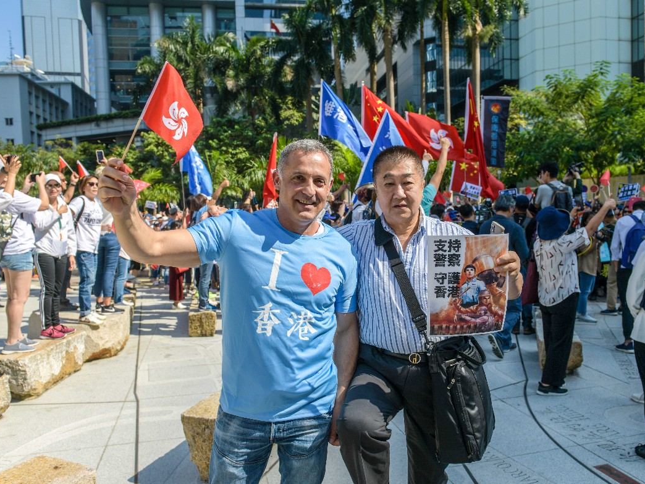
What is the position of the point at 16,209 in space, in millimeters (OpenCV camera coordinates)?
(-3083, -324, 5106)

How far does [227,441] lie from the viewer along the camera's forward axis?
209cm

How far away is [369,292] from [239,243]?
2.50 ft

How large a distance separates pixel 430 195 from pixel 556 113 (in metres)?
18.8

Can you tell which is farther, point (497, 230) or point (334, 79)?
point (334, 79)

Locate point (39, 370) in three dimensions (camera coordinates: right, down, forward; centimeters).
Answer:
(-267, 121, 478)

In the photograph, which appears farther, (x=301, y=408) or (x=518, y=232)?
(x=518, y=232)

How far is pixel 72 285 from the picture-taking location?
482 inches

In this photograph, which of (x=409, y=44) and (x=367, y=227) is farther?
(x=409, y=44)

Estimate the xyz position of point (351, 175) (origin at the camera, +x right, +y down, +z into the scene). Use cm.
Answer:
(122, -274, 2094)

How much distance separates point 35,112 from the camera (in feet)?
227

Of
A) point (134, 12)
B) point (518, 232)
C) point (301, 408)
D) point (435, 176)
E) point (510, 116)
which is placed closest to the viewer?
point (301, 408)

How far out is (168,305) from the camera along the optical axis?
10.00m

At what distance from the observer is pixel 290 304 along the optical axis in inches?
82.8

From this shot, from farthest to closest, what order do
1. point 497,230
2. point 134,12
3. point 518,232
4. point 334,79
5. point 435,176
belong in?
point 134,12, point 334,79, point 518,232, point 435,176, point 497,230

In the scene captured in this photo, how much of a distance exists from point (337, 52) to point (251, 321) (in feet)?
99.9

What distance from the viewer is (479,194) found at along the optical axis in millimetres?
8122

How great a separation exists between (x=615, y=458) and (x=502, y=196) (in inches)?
137

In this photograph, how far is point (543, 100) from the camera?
2255 cm

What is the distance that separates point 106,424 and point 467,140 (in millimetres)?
6636

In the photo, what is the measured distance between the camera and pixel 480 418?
2.47 m

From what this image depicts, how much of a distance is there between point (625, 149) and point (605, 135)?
3.56 ft

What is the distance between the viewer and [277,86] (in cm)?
3544
